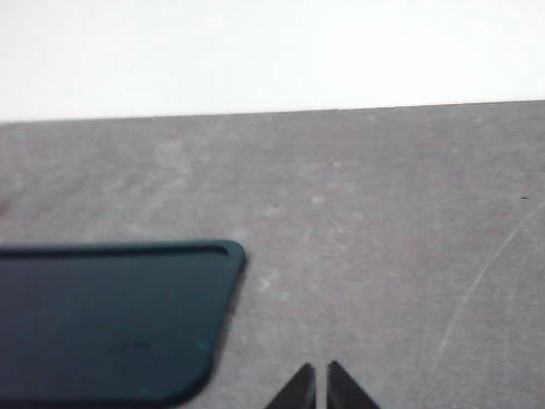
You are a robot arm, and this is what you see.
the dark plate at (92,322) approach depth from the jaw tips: 7.4 inches
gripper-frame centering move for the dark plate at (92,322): Left: 5.9 inches; down: 3.3 inches
